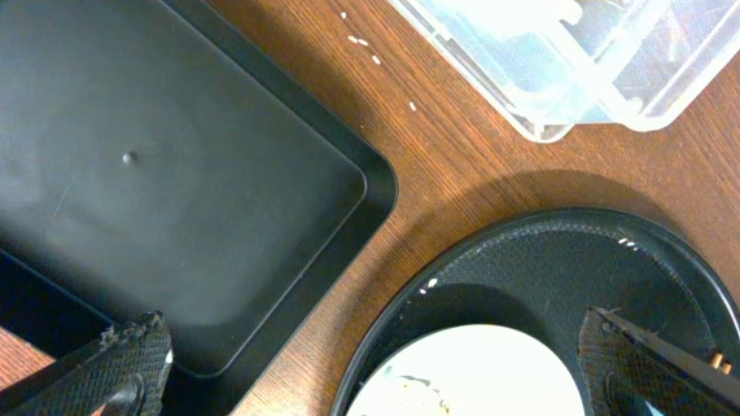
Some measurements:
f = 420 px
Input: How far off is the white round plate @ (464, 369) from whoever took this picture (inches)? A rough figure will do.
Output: 12 inches.
